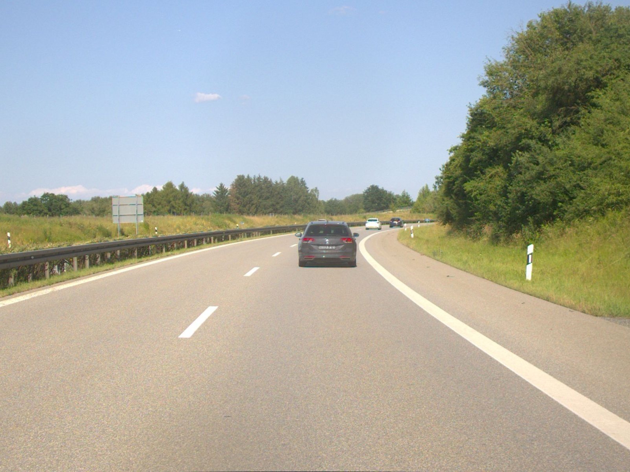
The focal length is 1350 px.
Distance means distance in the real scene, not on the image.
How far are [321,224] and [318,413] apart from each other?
29148mm

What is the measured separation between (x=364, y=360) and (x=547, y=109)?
45320 mm

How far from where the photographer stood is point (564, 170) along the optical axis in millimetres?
53148

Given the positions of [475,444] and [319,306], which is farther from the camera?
[319,306]

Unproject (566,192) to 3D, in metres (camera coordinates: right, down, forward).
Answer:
(9.52, -1.64, 51.35)

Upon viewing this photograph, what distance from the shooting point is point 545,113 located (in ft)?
191

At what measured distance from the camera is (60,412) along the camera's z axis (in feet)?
34.0

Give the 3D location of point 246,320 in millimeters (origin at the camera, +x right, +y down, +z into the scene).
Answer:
(-991, 1212, 19395)

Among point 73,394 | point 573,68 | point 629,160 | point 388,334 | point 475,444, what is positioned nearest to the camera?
point 475,444

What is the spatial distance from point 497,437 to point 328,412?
1512 millimetres

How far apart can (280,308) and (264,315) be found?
1.66 metres

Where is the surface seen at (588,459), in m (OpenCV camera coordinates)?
(1.78, 1.44, 8.79)

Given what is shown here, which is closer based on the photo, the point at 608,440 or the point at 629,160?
the point at 608,440

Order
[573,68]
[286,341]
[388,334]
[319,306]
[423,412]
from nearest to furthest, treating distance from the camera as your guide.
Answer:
[423,412] < [286,341] < [388,334] < [319,306] < [573,68]

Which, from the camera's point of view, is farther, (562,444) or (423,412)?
(423,412)

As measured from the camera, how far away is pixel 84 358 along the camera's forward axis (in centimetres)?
1420

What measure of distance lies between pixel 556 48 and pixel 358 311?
48840mm

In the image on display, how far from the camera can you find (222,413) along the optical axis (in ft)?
33.9

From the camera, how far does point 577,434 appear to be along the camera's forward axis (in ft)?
31.8

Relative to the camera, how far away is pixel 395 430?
9649 mm

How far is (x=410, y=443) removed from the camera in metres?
9.11

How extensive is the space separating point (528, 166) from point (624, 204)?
1245 centimetres

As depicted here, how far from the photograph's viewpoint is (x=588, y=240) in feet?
146
